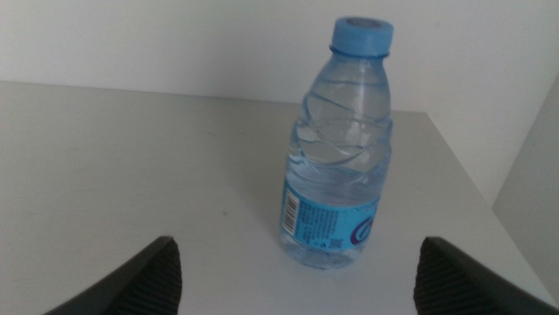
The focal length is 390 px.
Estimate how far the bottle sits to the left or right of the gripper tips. Right by 0.026 metres
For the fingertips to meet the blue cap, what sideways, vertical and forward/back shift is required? Right by 0.034 metres, then up by 0.057 metres, then forward by 0.106 metres
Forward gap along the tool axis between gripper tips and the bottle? 0.108 metres
